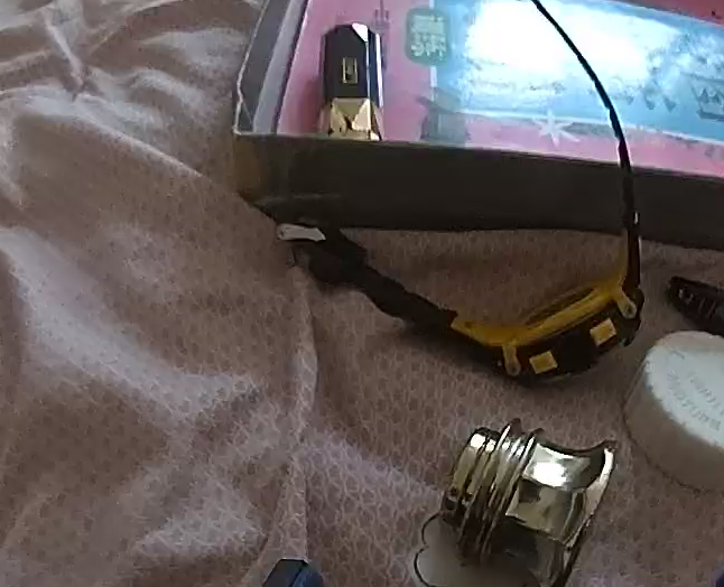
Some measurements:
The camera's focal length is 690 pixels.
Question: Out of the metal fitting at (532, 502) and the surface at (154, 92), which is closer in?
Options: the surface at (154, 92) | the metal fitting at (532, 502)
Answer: the metal fitting at (532, 502)

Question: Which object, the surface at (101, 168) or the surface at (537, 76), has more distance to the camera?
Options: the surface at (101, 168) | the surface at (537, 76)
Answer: the surface at (537, 76)

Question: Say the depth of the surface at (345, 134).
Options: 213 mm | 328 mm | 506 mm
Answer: 213 mm

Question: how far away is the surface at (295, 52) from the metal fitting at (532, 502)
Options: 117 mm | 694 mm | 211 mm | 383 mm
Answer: 211 mm

